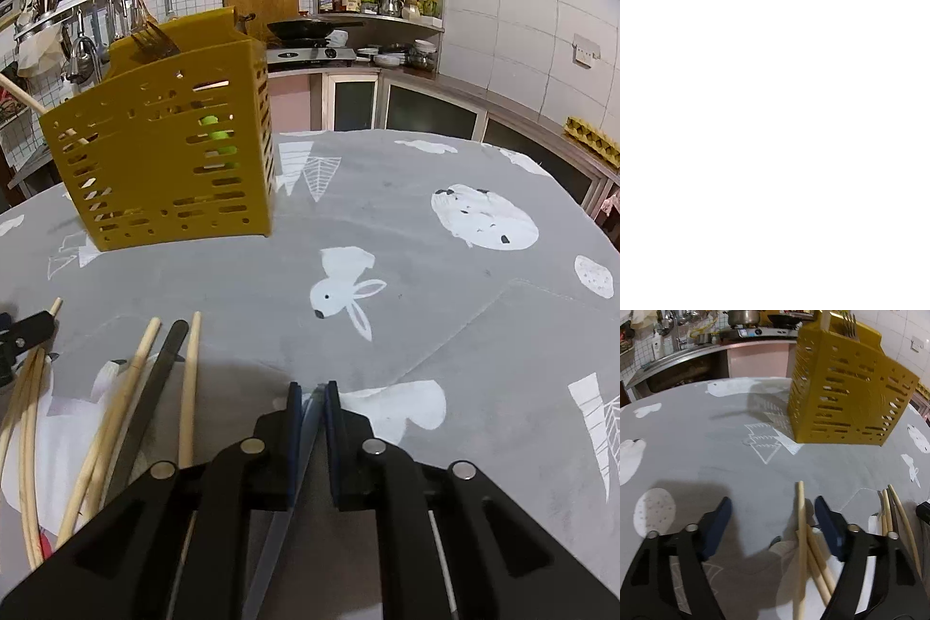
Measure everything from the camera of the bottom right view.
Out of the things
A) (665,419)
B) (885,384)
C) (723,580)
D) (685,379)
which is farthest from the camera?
(685,379)

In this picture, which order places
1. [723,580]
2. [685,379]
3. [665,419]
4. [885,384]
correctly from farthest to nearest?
[685,379], [665,419], [885,384], [723,580]

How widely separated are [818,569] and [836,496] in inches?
2.84

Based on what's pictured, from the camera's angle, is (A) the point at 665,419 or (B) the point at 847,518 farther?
(A) the point at 665,419

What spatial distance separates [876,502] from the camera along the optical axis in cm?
13.3

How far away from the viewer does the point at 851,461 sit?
0.164m

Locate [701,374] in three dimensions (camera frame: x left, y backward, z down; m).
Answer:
(0.453, -0.703, -0.556)

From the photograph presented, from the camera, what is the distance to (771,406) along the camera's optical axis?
8.16 inches

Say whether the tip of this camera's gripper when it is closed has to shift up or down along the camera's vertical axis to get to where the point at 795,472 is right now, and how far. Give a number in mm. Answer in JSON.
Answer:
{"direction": "up", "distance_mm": 25}

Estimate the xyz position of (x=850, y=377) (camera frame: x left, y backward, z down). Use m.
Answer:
(-0.070, -0.105, -0.080)

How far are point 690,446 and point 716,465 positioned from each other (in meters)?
0.048

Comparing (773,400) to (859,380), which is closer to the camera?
(859,380)

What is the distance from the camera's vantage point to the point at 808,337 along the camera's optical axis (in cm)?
9.5

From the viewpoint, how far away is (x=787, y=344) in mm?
862

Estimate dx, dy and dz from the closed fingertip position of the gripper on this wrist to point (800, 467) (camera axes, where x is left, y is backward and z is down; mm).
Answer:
(-29, -21, -29)

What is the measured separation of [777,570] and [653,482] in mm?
154

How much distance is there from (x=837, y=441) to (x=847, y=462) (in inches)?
1.26

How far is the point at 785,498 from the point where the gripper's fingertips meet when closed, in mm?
12

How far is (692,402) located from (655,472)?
0.138 meters

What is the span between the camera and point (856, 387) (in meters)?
0.114

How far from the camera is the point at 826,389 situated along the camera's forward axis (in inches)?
4.61

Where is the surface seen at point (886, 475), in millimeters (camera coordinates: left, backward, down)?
(-148, -155, 15)

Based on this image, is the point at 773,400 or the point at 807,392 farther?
the point at 773,400

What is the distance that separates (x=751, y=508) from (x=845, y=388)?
141 mm

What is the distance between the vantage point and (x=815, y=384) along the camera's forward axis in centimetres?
11.4

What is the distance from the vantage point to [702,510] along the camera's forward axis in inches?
4.59

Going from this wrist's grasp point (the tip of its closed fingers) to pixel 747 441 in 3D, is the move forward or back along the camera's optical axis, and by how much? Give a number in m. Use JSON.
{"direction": "forward", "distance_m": 0.034}
